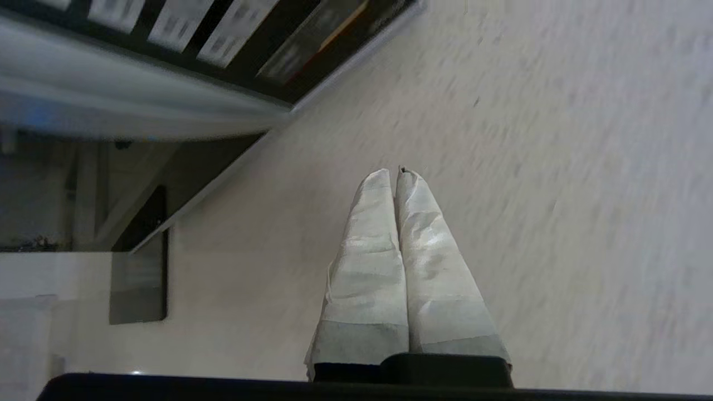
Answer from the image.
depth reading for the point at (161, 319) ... 42.1 cm
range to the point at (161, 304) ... 42.0 cm
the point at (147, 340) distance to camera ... 45.4 cm
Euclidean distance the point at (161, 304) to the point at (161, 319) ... 1.7 cm
